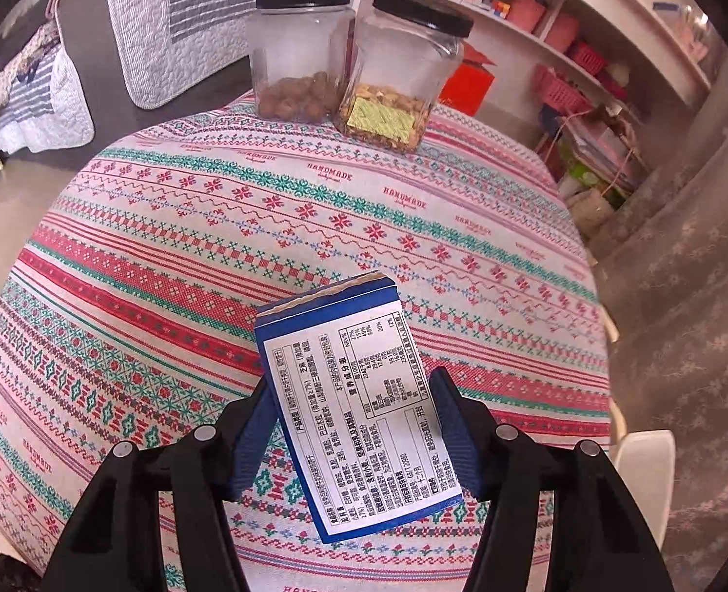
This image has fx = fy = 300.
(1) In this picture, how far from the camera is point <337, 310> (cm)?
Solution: 10.9 cm.
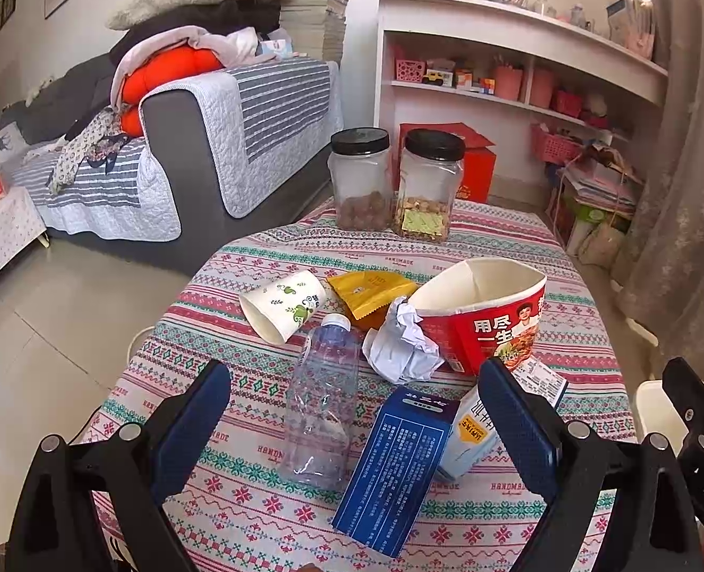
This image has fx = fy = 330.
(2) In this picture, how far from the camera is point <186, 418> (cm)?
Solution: 7.8 cm.
